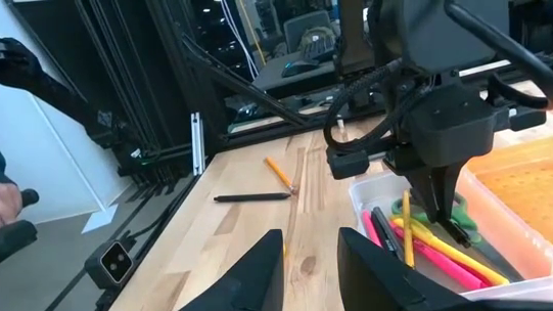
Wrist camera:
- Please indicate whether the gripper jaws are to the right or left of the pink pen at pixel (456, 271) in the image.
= left
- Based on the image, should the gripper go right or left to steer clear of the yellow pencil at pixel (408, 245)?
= left
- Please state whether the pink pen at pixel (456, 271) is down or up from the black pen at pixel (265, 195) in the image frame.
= down
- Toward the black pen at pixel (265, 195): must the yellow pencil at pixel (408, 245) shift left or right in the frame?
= left
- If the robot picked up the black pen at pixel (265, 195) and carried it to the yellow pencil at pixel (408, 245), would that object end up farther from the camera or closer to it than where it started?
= closer
